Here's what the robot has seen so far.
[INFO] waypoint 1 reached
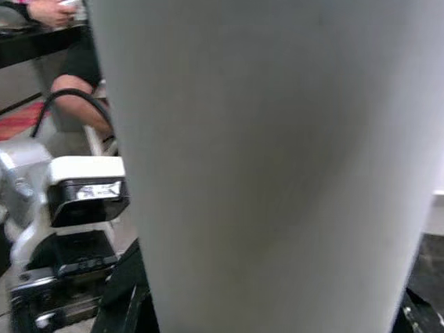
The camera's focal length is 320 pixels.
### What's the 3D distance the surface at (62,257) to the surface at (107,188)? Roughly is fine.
2 inches

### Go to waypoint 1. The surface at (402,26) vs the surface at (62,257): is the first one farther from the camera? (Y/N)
N

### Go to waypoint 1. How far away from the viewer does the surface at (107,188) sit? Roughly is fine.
Close to 8 inches.

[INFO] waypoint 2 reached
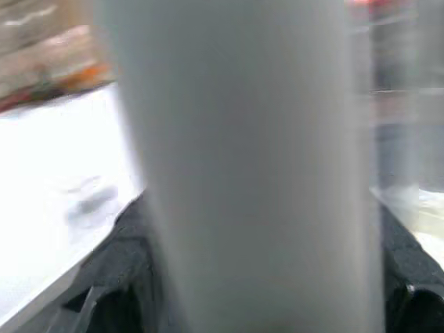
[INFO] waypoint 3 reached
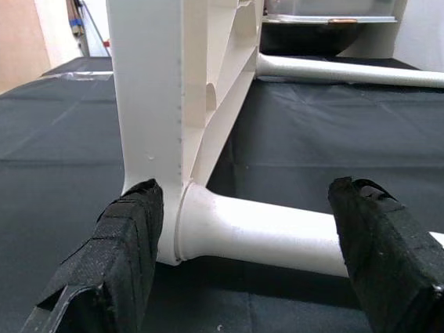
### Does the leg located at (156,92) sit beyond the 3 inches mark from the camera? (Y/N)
Y

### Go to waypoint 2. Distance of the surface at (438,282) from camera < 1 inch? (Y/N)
N

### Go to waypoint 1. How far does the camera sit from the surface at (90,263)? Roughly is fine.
Depth: 7 inches.

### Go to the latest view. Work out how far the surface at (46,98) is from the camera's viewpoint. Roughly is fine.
Close to 20 inches.

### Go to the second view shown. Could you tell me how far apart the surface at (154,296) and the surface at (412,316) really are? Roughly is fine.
The distance is about 2 inches.

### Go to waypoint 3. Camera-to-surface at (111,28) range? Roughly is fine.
About 5 inches.

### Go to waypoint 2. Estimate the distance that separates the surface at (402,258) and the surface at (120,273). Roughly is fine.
It comes to 2 inches.

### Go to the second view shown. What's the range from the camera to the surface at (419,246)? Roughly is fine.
Looks like 3 inches.

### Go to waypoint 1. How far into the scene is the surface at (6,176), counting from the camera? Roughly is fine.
The surface at (6,176) sits about 10 inches away.

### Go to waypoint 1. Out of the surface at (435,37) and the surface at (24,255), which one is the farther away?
The surface at (24,255) lies farther out.

